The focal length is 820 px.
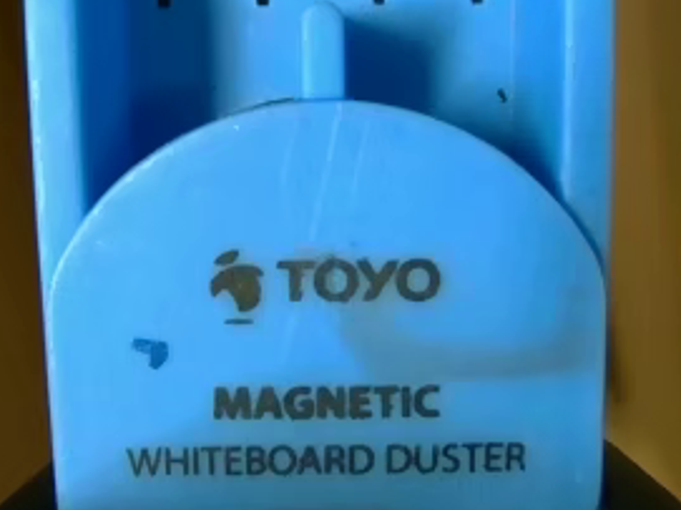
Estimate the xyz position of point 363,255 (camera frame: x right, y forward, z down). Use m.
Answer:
(0.002, 0.072, 0.000)

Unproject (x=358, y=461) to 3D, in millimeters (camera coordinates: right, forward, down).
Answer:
(2, 75, 19)

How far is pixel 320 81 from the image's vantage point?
0.075 metres

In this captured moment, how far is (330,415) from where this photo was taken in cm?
7.4

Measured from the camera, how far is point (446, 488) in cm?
7.6

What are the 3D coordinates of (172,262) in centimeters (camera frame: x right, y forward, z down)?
(-1.5, 7.2, 0.1)

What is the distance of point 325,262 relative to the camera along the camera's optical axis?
0.235ft

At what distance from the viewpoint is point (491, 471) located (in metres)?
0.075

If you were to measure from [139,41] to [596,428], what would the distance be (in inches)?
2.28

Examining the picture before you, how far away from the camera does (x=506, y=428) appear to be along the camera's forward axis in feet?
0.245

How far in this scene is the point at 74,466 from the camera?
7.5cm

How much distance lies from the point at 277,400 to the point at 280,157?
22 mm

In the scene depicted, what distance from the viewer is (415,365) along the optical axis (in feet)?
0.240

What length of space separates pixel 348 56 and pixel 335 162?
16mm

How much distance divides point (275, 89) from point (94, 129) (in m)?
0.018

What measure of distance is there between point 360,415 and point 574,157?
0.031m

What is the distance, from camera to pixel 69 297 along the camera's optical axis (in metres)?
0.073
